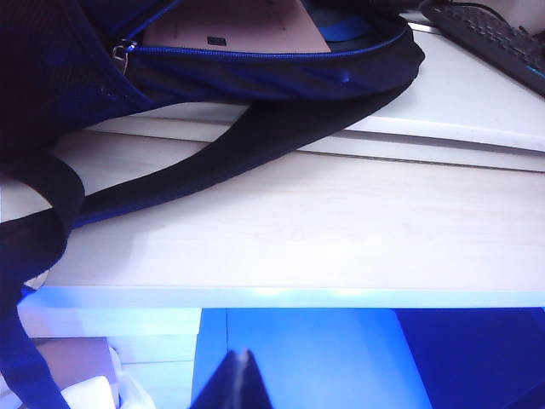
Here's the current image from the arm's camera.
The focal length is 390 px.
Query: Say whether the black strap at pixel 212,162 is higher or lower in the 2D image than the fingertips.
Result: The black strap at pixel 212,162 is higher in the 2D image.
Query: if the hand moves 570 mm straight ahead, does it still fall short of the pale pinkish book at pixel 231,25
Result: No.
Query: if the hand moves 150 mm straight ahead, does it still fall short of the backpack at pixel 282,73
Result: Yes.
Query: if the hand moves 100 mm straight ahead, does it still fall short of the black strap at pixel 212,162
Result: Yes.
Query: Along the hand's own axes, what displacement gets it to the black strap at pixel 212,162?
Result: Measured from the fingertips in the end effector's frame, the black strap at pixel 212,162 lies 4.6 cm left, 3.9 cm down and 22.0 cm forward.
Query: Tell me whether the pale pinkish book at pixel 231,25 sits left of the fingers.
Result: Yes.
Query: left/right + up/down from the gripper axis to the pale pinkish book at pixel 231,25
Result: The gripper should go 3.7 cm left and 5.2 cm up.
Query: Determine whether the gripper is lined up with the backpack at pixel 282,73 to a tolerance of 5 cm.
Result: Yes.
